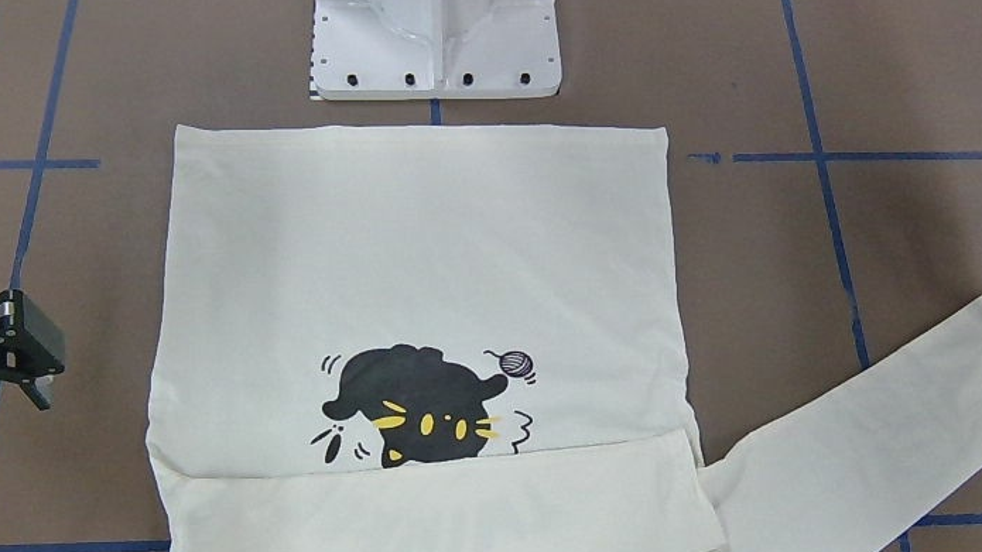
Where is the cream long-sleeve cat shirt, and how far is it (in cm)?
(438, 492), 84.1 cm
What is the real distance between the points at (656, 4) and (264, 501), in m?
0.718
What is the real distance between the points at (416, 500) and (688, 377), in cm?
27.9
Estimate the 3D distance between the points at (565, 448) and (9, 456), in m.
0.485
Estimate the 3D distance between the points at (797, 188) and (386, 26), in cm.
47.0
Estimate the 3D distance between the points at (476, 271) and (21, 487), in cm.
44.9
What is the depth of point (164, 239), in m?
0.942
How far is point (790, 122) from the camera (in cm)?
104.6
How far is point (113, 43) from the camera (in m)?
1.042
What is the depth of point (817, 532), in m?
0.848
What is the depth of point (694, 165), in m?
1.012
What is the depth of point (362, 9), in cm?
106.2
